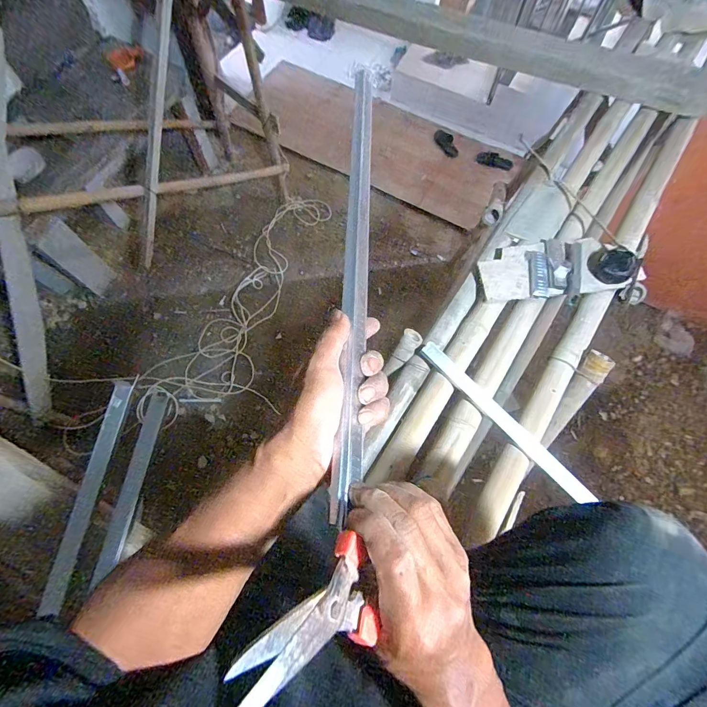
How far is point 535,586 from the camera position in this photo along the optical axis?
0.318 m

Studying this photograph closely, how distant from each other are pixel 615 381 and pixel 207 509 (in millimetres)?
2808

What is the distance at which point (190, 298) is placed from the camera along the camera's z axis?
2.570 m

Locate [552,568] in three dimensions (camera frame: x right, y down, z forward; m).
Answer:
(0.173, 0.187, 0.317)

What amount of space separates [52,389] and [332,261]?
192.0cm

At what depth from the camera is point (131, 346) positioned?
8.153ft

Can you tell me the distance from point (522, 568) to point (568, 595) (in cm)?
4.0

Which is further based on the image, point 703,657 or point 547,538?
point 547,538

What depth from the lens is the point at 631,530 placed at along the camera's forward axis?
29.7cm

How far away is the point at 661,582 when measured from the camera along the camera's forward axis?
271 millimetres

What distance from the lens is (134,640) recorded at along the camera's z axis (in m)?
0.246

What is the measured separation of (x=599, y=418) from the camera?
234.8cm

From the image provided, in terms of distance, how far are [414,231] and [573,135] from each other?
1.862 m

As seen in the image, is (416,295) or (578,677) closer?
(578,677)

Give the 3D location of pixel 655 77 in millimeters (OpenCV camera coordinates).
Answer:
(866, -792, 1046)

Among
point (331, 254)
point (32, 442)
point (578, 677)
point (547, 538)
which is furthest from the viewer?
point (331, 254)

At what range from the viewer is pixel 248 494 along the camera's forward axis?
10.53 inches

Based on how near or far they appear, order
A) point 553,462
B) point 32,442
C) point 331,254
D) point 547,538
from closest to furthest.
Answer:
point 547,538 < point 553,462 < point 32,442 < point 331,254

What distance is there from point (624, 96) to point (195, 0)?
2.268 m

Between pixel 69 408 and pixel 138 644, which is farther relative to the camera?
pixel 69 408

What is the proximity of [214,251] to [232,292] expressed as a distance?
0.408 meters

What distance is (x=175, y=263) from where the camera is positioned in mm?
2591

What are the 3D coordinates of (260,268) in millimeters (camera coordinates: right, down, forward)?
(-665, -607, 2605)
